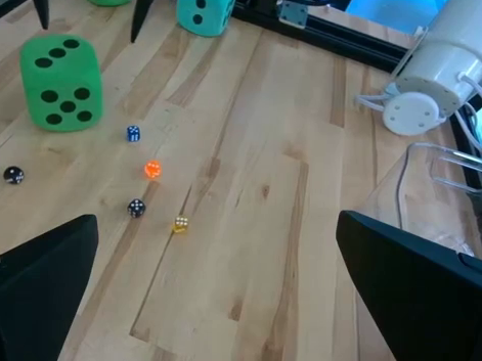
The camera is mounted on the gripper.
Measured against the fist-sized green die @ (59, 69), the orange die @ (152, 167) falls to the right in the image.
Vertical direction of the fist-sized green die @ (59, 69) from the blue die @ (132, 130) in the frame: up
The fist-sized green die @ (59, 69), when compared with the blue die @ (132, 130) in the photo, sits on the left.
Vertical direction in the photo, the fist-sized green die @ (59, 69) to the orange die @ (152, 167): down.
